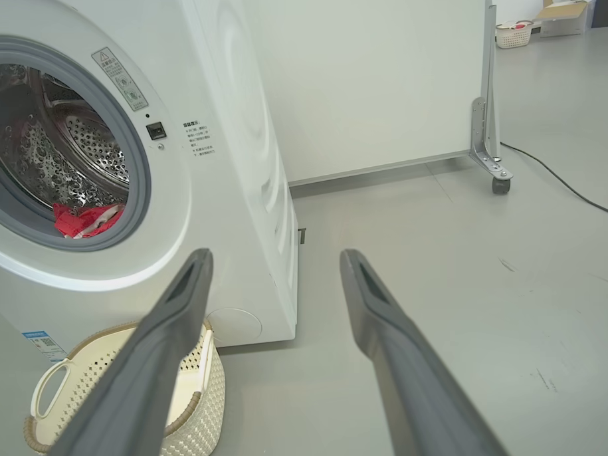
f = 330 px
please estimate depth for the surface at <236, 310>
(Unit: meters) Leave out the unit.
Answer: 0.546
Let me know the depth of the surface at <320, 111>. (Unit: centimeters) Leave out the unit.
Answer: 93.1
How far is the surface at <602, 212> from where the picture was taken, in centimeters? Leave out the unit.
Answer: 76.4
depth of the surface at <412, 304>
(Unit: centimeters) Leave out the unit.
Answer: 65.1
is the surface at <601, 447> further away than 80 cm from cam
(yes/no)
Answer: no
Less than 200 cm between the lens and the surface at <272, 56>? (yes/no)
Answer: yes
